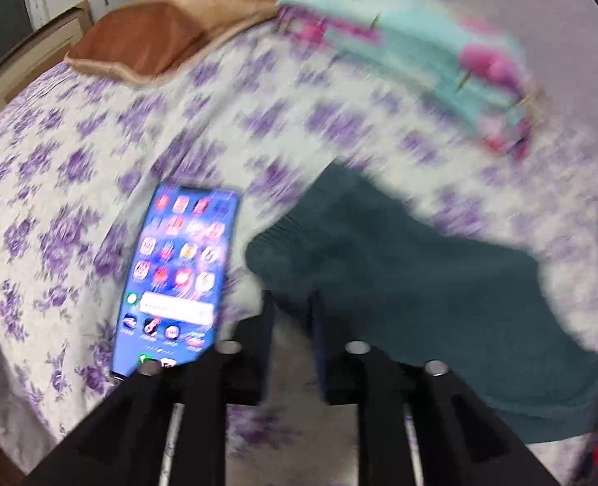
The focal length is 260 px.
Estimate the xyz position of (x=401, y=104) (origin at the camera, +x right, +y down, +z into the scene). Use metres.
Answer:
(0.131, -0.173, 0.271)

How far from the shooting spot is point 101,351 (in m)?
0.129

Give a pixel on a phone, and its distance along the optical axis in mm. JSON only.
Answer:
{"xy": [179, 275], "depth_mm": 162}

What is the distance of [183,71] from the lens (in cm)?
24.7

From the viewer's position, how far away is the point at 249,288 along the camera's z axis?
0.564 feet

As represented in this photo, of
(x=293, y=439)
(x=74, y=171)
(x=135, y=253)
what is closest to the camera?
(x=293, y=439)

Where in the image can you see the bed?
[62,162]

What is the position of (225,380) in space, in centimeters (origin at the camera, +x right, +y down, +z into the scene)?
(-2.1, 4.1, 6.6)

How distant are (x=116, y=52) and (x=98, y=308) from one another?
394 mm

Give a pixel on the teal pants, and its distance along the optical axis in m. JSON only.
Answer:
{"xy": [430, 292], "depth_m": 0.171}

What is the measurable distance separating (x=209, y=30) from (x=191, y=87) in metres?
0.135

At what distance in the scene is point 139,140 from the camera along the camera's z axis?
20.3cm

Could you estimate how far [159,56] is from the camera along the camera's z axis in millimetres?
239

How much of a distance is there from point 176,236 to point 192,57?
0.269 m

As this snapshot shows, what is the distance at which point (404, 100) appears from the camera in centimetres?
27.6

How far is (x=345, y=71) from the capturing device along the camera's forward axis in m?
0.283

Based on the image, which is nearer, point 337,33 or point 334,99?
point 334,99

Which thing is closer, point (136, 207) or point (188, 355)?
point (188, 355)

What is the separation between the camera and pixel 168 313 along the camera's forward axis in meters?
0.150

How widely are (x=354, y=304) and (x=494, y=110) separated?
1.069 ft
